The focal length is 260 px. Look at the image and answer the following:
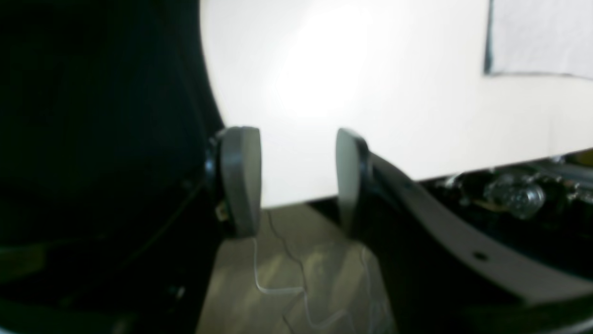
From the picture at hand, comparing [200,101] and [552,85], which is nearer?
[200,101]

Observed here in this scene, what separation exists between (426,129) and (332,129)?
0.336ft

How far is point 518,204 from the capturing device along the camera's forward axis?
0.430 metres

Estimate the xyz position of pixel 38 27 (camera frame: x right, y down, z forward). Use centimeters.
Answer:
(-13.4, -7.2, 13.3)

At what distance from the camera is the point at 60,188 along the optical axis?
0.492ft

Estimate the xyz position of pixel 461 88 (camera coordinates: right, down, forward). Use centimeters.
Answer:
(16.2, -7.7, 25.4)

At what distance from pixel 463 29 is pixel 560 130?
9.10 inches

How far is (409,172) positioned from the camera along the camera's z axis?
0.816ft

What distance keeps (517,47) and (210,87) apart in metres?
0.320

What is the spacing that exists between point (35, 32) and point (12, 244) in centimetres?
11.8

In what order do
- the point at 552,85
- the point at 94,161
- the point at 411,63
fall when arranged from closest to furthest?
the point at 94,161, the point at 411,63, the point at 552,85

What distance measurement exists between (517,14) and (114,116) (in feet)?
1.235

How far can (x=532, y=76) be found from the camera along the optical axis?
29.5 cm

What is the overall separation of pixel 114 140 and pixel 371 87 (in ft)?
0.615

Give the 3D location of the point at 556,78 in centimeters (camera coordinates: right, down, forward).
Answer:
(32.0, -11.0, 31.5)

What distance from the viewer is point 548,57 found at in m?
0.298

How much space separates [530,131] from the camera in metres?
0.313

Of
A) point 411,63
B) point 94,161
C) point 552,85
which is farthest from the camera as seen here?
point 552,85

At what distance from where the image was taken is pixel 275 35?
178 millimetres

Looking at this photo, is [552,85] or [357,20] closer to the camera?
[357,20]

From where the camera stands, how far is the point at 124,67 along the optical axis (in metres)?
0.151

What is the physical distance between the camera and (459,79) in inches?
9.90

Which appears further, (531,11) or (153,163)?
(531,11)
